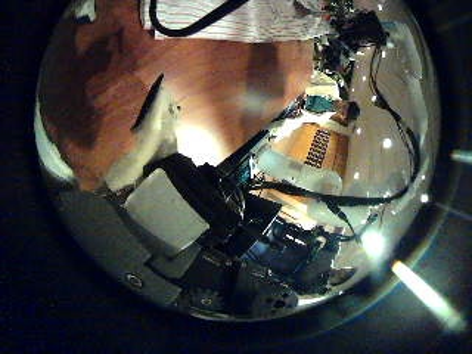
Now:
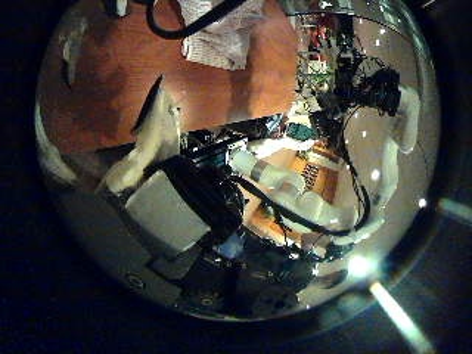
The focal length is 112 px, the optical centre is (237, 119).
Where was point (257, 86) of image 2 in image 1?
[285, 65]
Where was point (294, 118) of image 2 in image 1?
[311, 90]
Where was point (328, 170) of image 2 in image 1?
[338, 135]
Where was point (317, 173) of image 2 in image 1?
[329, 138]
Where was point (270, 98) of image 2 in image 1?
[297, 76]
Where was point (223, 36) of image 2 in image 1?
out of view
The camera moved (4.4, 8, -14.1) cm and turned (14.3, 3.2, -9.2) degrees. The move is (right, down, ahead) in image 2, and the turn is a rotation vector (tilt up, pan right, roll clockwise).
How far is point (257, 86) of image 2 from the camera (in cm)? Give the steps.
Match in image 1: (285, 65)
Lens distortion: too large to triangulate
Estimated depth ~ 42.6 cm
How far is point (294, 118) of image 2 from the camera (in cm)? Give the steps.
Match in image 1: (311, 90)
Lens distortion: too large to triangulate
Estimated depth ~ 111.8 cm
